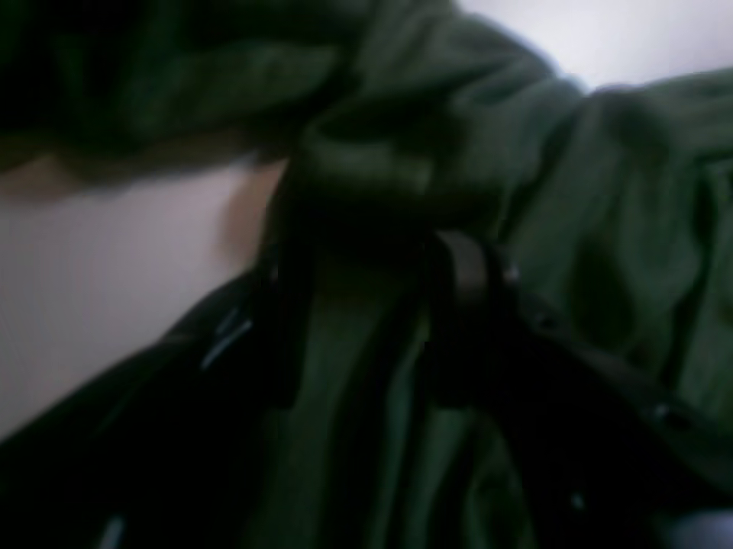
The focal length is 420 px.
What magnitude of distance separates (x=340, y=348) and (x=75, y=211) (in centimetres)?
9.5

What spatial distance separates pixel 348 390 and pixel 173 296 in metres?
0.065

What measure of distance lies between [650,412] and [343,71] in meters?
0.133

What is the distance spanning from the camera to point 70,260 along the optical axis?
132 millimetres

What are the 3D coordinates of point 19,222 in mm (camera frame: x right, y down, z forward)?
(-106, -16, 130)

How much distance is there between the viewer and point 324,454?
125 mm

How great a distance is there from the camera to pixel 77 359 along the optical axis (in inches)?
5.04

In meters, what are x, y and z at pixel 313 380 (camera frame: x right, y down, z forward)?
(-0.016, 0.033, 0.130)

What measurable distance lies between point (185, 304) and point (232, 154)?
53 millimetres

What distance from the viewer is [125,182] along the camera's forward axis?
0.461 ft

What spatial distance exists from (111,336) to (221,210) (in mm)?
53

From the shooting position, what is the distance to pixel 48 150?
134 millimetres

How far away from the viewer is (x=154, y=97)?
0.128 m

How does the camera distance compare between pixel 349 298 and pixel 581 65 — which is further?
pixel 581 65

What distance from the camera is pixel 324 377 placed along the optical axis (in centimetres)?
13.1

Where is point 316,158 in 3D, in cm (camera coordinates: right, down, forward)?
(-1.6, -3.8, 13.6)

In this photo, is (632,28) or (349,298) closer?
(349,298)

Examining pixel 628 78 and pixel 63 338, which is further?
pixel 628 78

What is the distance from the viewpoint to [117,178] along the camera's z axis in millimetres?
140

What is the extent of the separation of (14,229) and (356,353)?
11.1 centimetres

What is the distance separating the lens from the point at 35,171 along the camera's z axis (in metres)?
0.134
